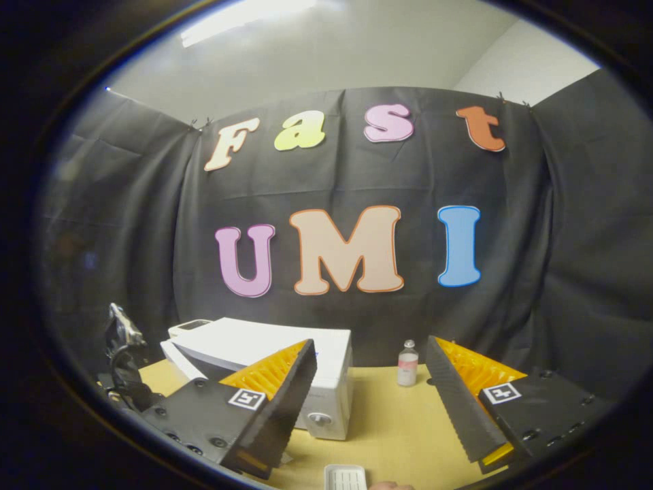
**Question:** Which object, the point at x=247, y=396 or the point at x=495, y=197, has more distance to the camera?
**Answer:** the point at x=495, y=197

**Question:** Which object, the point at x=275, y=360 or the point at x=501, y=246, has more distance to the camera?
**Answer:** the point at x=501, y=246

**Question:** Which object, the point at x=343, y=268 or the point at x=276, y=327, has more distance to the camera?
**Answer:** the point at x=343, y=268

**Question:** camera to the point at x=507, y=294 distance pls
**Answer:** ~0.561 m

